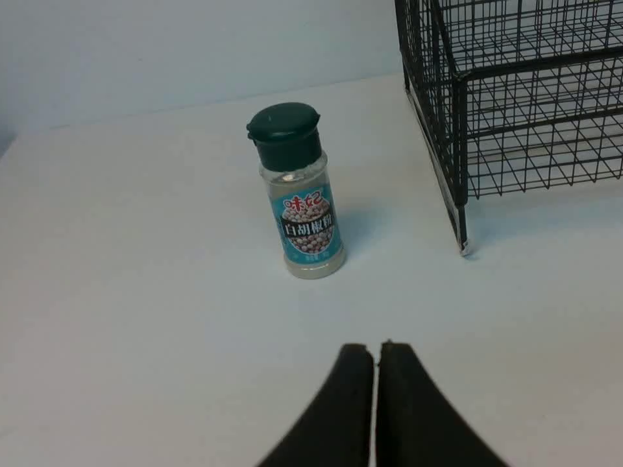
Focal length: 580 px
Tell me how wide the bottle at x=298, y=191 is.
about 3.6 cm
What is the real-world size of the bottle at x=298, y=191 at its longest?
about 10.6 cm
